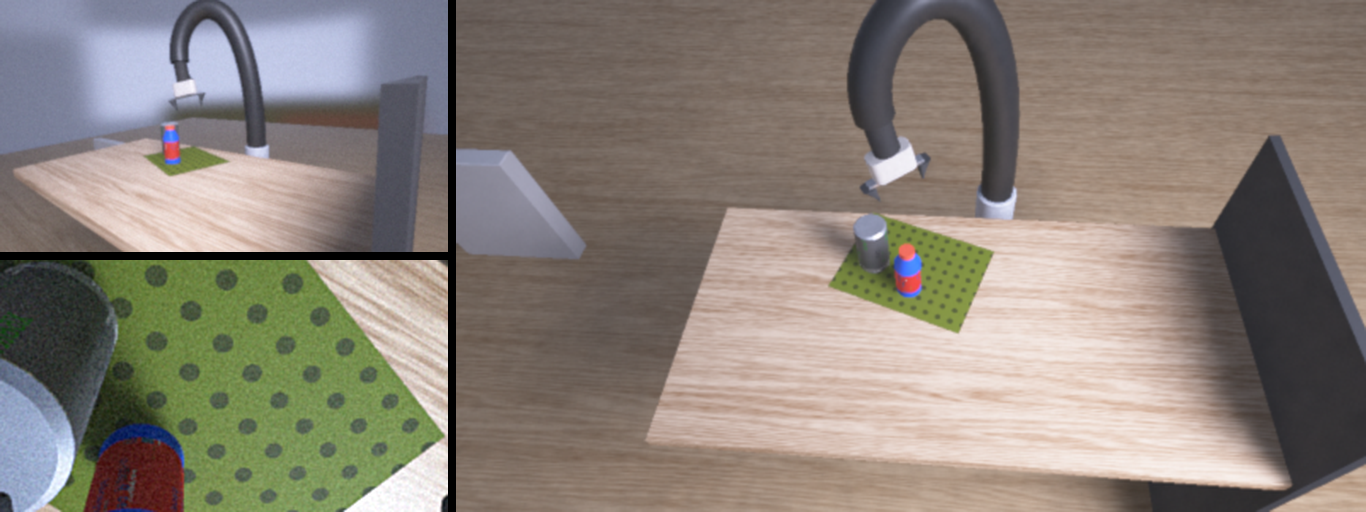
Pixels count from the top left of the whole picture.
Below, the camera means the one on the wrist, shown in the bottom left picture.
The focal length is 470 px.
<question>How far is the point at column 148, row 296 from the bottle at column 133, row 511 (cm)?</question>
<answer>about 11.1 centimetres</answer>
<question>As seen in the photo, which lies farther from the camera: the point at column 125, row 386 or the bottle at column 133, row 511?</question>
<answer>the point at column 125, row 386</answer>
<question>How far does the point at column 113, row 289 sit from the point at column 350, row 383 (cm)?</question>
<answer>about 15.1 centimetres</answer>
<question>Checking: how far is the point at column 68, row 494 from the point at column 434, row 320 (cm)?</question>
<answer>about 25.3 centimetres</answer>
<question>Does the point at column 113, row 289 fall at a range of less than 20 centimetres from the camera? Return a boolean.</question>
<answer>false</answer>
